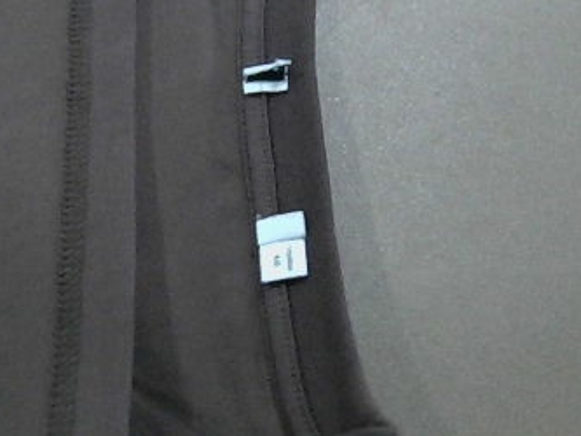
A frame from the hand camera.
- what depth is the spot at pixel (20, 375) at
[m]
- 0.200 m
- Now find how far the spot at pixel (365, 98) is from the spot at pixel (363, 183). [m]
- 0.028 m
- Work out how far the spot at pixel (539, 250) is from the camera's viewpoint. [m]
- 0.220 m
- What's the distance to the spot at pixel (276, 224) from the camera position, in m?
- 0.220 m
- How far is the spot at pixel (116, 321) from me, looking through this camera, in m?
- 0.207 m
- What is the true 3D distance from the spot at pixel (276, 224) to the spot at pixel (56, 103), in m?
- 0.077 m
